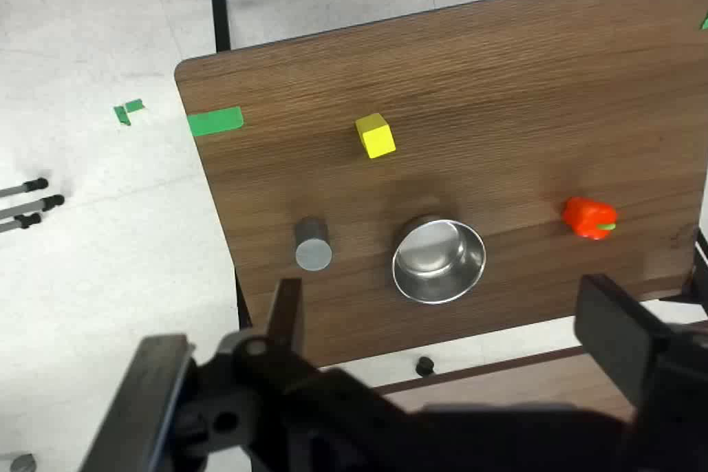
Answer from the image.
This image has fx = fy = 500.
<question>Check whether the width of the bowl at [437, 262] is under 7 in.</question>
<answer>yes</answer>
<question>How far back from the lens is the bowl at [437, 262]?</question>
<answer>27.6 in</answer>
